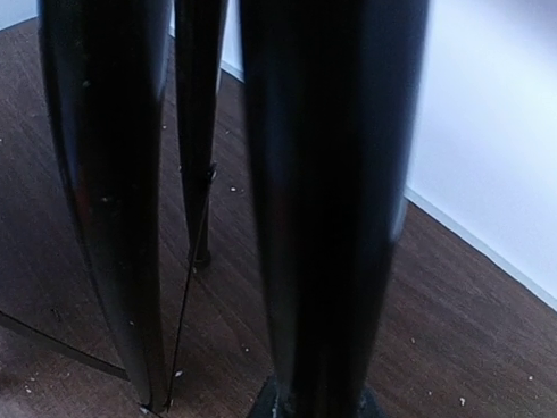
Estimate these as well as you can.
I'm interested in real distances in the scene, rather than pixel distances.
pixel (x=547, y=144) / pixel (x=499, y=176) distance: 6.3 centimeters
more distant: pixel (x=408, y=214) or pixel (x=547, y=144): pixel (x=408, y=214)
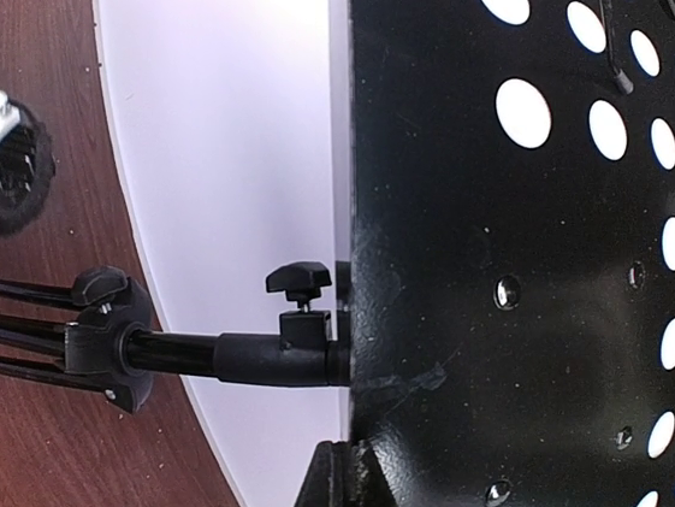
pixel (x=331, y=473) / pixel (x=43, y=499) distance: 51.3 centimeters
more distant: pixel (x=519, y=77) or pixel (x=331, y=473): pixel (x=519, y=77)
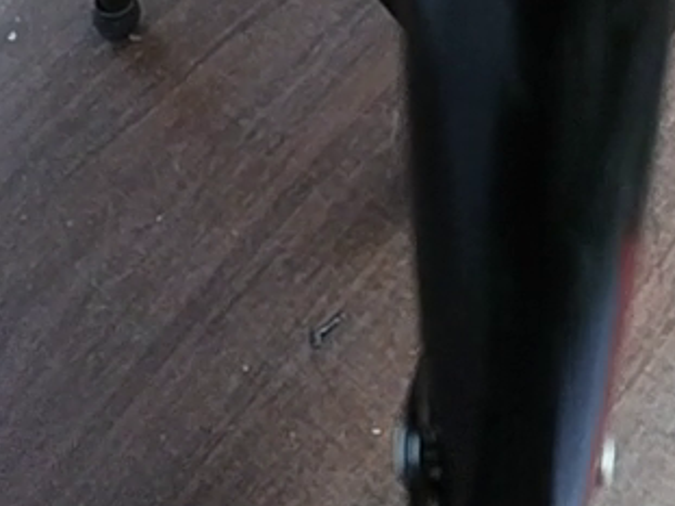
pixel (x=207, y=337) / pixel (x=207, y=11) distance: 12.9 centimeters
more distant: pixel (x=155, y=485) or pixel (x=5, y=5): pixel (x=5, y=5)
